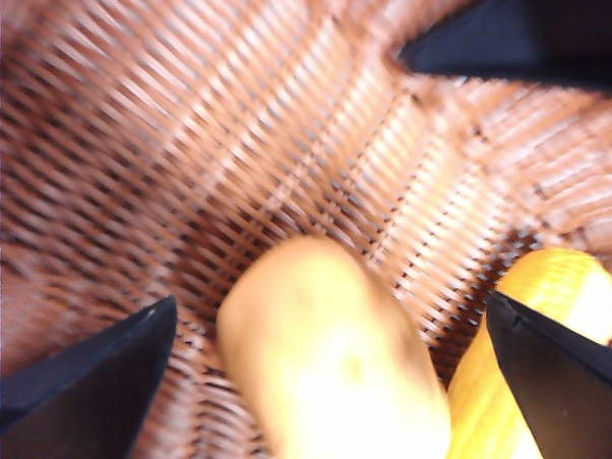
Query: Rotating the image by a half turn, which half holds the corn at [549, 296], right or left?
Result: Left.
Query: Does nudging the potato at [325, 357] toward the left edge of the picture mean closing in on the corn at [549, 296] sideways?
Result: No.
